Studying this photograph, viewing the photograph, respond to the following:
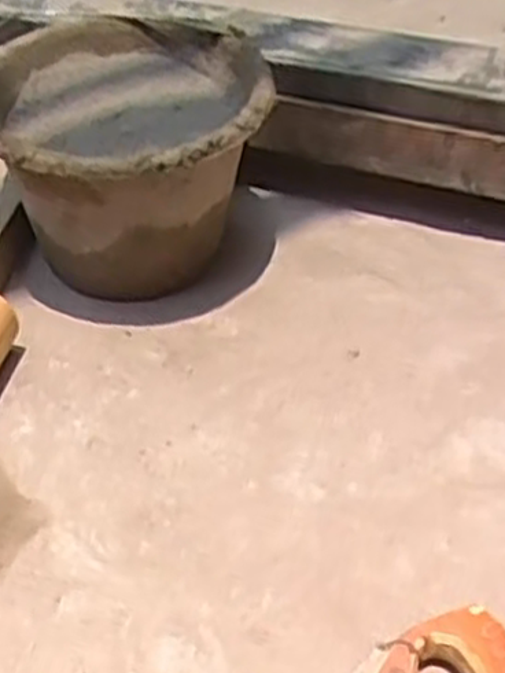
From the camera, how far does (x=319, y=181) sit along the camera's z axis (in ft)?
2.980

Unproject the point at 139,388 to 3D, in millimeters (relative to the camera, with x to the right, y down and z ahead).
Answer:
(-89, 41, 747)

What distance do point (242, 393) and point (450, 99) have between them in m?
0.307

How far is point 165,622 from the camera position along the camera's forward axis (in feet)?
1.937

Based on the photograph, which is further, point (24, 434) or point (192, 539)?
point (24, 434)

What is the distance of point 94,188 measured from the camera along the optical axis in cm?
70.5

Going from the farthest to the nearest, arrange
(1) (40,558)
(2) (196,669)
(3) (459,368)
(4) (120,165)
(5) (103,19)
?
(5) (103,19), (3) (459,368), (4) (120,165), (1) (40,558), (2) (196,669)

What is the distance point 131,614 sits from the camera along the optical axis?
1.954 ft

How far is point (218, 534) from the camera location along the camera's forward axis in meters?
0.641

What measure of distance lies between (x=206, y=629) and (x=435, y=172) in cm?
46.3

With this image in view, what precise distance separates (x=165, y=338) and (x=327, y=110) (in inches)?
9.69

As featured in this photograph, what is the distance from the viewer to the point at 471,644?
1.814 feet

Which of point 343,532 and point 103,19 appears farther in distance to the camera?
point 103,19

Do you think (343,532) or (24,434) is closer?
(343,532)

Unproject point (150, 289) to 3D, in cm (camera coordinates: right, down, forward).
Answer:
(-8.8, -4.0, 82.4)

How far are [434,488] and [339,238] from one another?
0.297 metres

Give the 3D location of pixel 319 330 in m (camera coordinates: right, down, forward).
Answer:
(0.053, -0.004, 0.797)

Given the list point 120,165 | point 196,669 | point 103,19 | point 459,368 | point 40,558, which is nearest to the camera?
point 196,669

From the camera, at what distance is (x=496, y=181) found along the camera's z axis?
0.851 m

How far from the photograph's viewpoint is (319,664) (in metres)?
0.570

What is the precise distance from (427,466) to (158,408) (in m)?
0.203

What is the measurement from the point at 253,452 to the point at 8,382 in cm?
21.0

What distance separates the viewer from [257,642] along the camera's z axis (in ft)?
1.911
